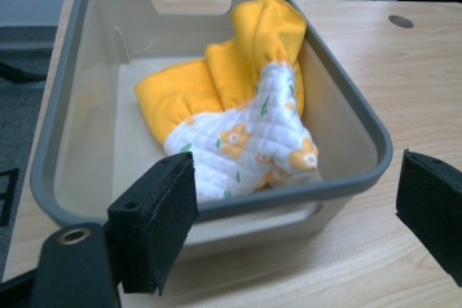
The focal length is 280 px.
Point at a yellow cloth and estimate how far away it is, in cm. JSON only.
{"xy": [210, 84], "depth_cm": 26.2}
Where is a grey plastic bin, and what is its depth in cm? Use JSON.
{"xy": [126, 40], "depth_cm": 30.3}
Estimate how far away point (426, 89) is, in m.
0.387
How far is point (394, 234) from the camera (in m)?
0.236
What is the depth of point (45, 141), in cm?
14.2
